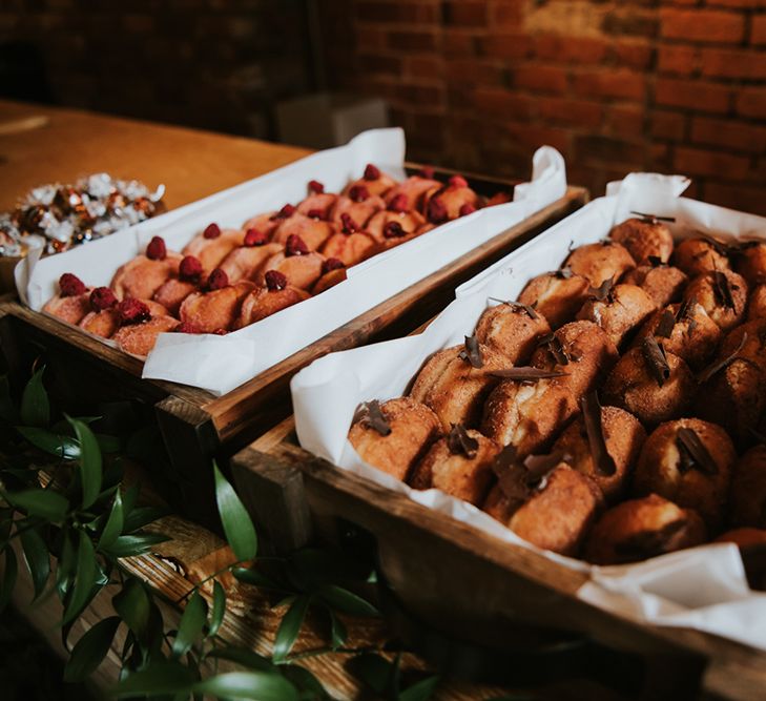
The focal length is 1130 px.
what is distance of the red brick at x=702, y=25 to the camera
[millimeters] Roughly 2727 millimeters.
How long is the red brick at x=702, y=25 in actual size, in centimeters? I make the red brick at x=702, y=25 about 20.0 centimeters.
